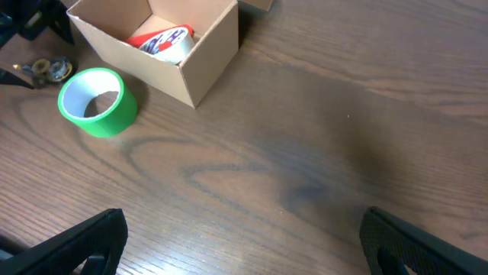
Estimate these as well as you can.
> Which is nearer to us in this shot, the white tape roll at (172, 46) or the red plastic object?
white tape roll
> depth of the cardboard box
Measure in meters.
0.379
